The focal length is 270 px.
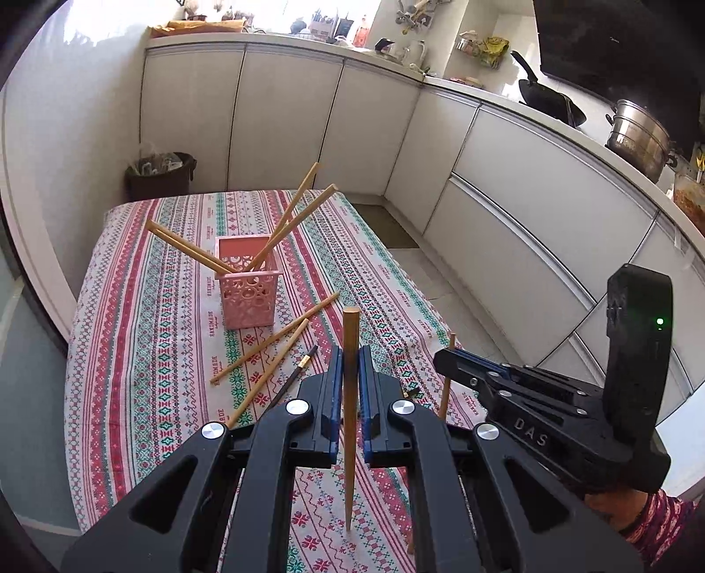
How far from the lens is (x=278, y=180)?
3.615 feet

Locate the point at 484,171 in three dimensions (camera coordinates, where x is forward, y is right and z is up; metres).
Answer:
(0.811, 0.461, 0.412)

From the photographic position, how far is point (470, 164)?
0.861 m

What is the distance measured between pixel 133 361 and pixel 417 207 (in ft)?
3.861

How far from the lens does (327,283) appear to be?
17.44 inches

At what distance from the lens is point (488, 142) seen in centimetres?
76.4

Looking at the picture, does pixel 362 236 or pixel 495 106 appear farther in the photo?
pixel 495 106

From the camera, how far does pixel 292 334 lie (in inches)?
13.84

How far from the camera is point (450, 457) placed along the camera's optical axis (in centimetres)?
5.5

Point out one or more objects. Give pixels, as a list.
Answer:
- gold band (304, 361)

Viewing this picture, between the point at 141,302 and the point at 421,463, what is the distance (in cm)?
40.5

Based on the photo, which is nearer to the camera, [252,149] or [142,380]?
[142,380]

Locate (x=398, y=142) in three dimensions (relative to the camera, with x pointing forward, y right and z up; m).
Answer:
(1.170, 0.220, 0.710)

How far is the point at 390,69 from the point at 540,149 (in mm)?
709

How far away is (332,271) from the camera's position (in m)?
0.467

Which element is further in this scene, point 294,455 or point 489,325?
point 489,325

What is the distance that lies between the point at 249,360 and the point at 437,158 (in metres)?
1.052

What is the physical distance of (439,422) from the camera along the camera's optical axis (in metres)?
0.069
